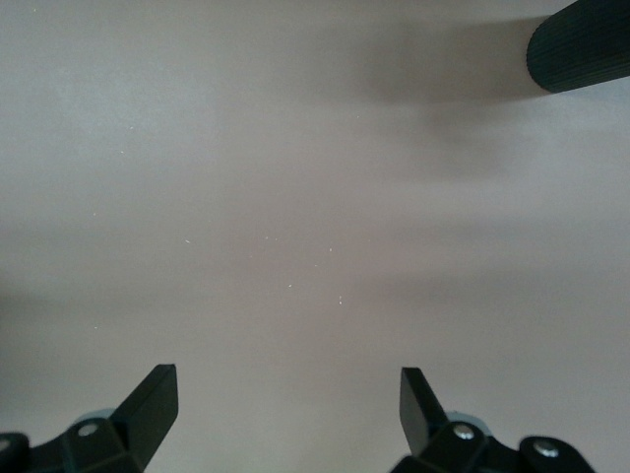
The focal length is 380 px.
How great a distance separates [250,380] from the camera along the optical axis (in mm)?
584

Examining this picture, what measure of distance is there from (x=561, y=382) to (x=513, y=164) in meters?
0.36

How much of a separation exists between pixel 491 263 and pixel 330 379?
0.30 m

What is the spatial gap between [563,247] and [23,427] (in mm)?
866

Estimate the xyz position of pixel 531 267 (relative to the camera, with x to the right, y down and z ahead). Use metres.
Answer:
(0.311, 0.043, 0.551)

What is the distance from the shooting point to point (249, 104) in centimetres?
49.3

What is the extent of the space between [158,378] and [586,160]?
593 mm

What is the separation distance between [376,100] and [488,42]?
158mm

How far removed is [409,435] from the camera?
0.13 meters

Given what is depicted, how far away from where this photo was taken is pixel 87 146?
0.50 meters

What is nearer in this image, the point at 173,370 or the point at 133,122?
the point at 173,370

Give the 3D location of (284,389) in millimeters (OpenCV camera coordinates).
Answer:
(-50, 235, 588)

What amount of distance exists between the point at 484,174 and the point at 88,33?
54.4cm

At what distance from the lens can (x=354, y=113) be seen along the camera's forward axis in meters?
0.50

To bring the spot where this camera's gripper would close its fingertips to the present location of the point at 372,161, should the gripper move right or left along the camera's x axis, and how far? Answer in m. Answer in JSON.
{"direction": "right", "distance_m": 0.085}

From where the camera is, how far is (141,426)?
0.391 feet

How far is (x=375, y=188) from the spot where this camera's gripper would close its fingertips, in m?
0.39

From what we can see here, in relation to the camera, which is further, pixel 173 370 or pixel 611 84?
pixel 611 84

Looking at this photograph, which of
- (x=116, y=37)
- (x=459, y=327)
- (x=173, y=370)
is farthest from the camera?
(x=459, y=327)

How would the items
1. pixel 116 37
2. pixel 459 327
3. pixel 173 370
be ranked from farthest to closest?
pixel 459 327 > pixel 116 37 > pixel 173 370

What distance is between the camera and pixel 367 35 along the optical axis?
0.48 metres

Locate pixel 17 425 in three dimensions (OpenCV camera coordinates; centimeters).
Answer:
(-47.0, 29.3, 59.3)

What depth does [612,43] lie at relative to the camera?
341mm

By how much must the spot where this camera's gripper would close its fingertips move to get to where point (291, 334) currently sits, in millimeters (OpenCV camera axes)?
(-27, 84, 403)

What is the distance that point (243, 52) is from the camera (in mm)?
479

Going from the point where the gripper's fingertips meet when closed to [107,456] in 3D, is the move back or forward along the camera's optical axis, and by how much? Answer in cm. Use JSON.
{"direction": "back", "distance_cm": 6.9}
